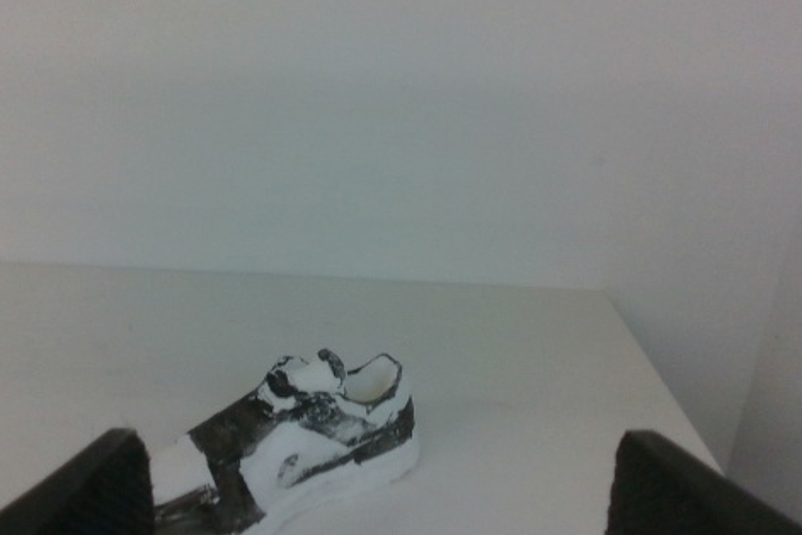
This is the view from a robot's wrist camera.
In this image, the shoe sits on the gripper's left.
